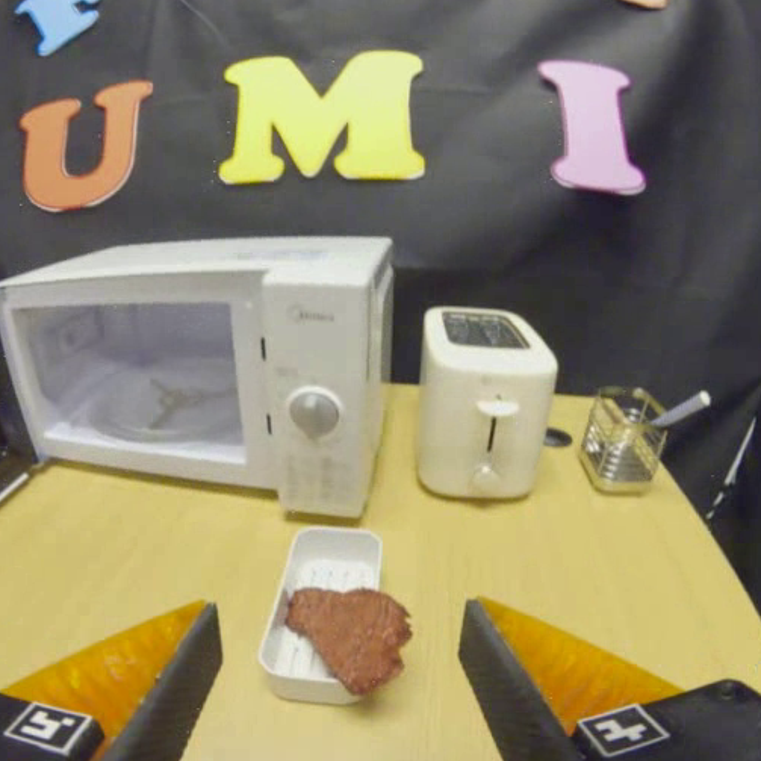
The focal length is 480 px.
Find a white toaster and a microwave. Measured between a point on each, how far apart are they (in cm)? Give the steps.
White toaster: pixel (486, 354), depth ≈ 42.7 cm
Microwave: pixel (177, 359), depth ≈ 64.7 cm
Offset in the image plane ≈ 36.1 cm
Depth offset = 64.7 - 42.7 = 22.0 cm
Distance = √(offset in the image plane² + depth offset²) = √(36.1² + 22.0²) = 42.3 cm
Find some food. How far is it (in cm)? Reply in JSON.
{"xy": [353, 624], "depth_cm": 27.2}
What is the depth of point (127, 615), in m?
0.33
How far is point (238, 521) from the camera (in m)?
0.44
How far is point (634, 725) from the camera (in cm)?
6.0
